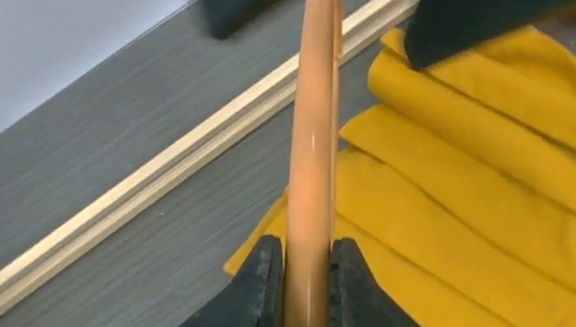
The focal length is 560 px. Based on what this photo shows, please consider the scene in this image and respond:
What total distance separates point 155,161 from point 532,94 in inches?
13.16

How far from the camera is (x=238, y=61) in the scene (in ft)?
1.88

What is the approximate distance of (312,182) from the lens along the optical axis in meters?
0.14

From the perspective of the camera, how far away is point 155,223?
1.754 feet

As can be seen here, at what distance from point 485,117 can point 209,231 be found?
0.849 feet

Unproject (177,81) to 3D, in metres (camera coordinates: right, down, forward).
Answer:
(-0.116, -0.087, 0.592)

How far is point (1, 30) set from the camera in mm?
628

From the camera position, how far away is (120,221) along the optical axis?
0.54 m

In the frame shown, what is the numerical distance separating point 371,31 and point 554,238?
0.796ft

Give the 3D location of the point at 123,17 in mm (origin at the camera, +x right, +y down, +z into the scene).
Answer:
(-192, -172, 659)

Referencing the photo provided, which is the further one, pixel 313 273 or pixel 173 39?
pixel 173 39

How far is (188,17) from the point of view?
622mm

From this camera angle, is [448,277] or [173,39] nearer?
[448,277]

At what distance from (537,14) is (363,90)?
374 millimetres

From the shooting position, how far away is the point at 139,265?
1.716ft

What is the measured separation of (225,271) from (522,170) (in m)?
0.26

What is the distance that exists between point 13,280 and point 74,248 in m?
0.06

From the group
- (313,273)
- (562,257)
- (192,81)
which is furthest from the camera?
(192,81)

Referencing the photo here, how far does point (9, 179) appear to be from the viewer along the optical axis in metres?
0.61

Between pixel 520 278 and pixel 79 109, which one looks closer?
pixel 520 278

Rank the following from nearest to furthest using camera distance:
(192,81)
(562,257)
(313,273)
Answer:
(313,273) < (562,257) < (192,81)

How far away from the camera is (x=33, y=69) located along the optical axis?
0.68m

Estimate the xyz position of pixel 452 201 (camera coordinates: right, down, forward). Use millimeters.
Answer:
(128, 29, 430)
